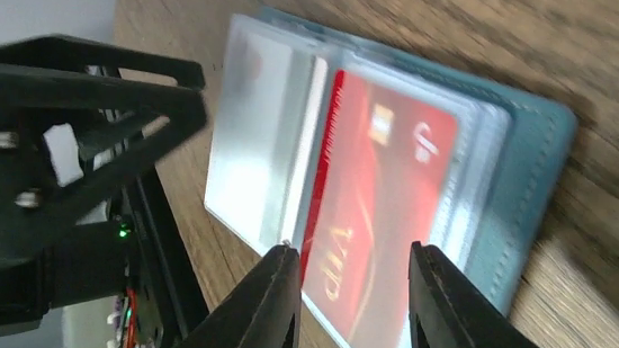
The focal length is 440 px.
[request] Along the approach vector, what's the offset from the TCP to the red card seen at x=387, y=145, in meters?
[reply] The approach-axis offset between the TCP and the red card seen at x=387, y=145 is 0.041 m.
